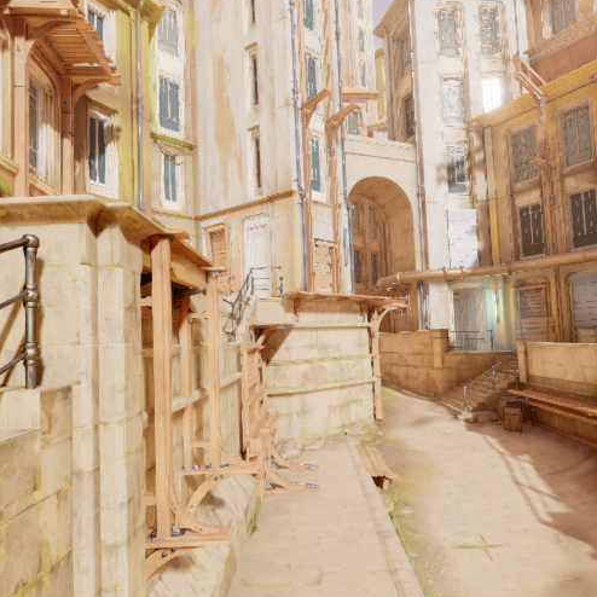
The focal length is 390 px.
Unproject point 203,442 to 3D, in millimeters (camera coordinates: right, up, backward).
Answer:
(-1223, -1882, -4944)

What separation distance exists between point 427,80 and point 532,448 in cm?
1915

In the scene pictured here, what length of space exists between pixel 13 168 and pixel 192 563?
1008cm

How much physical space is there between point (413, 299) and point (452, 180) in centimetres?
684

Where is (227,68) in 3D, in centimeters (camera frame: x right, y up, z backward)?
(-333, 1089, -1917)

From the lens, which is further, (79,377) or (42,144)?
(42,144)

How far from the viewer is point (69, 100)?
12.6m

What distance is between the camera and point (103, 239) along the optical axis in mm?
2882

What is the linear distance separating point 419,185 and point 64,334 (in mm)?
20914

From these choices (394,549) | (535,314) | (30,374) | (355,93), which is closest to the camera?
(30,374)

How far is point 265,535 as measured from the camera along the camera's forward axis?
22.6ft

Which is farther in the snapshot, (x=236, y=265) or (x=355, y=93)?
(x=355, y=93)

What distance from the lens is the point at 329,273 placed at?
17.5 metres

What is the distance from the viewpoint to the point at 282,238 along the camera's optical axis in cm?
1645

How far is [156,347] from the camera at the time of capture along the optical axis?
3.32 metres

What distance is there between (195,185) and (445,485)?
16888 millimetres

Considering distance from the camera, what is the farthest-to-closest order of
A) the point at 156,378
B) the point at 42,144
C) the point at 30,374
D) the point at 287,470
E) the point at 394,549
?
the point at 42,144, the point at 287,470, the point at 394,549, the point at 156,378, the point at 30,374

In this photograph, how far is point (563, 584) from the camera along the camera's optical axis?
21.6 feet

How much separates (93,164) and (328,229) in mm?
9431

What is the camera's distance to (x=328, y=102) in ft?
60.7

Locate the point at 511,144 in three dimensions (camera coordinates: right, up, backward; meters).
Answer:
(11.08, 7.92, -20.25)

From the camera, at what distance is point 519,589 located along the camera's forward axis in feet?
21.6

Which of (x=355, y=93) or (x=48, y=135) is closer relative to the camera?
(x=48, y=135)
